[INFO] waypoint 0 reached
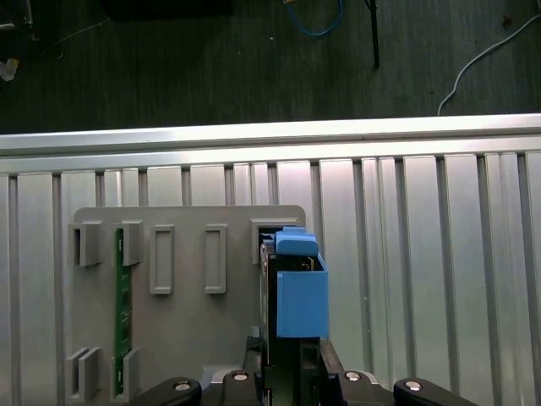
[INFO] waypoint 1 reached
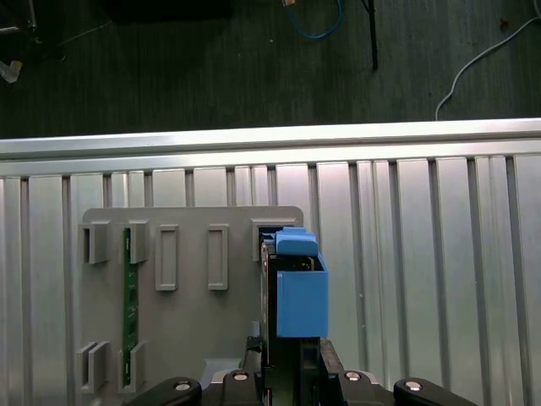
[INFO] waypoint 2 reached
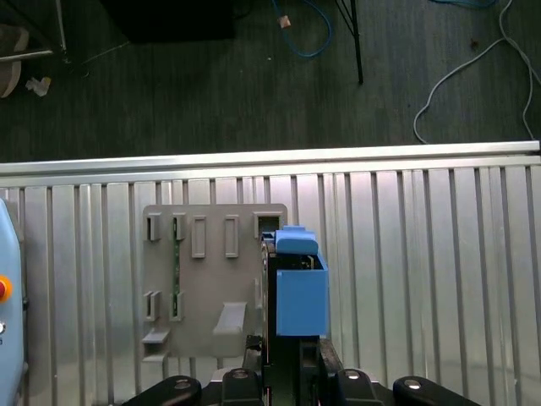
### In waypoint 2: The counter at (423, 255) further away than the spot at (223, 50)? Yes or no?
No.

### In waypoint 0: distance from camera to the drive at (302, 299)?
From where the picture was taken, the drive at (302, 299) is about 115 mm away.

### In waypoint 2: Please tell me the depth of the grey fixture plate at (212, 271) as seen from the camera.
The estimated depth of the grey fixture plate at (212, 271) from the camera is 474 mm.

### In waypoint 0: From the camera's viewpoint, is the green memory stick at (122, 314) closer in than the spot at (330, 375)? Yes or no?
No.

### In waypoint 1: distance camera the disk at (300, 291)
The distance between the camera and the disk at (300, 291) comes out to 122 mm.

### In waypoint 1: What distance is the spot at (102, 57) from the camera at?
The camera depth at the spot at (102, 57) is 1146 mm.

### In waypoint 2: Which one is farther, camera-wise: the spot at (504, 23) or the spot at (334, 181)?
Of the spot at (504, 23) and the spot at (334, 181), the more remote from the camera is the spot at (504, 23).

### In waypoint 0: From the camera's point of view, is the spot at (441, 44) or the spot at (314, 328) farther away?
Ranking the spot at (314, 328) and the spot at (441, 44) by depth, the farther comes out as the spot at (441, 44).

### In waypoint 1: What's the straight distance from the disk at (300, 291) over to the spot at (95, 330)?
Measured point to point, the disk at (300, 291) and the spot at (95, 330) are 264 mm apart.

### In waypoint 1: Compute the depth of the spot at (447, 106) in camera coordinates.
The depth of the spot at (447, 106) is 1185 mm.

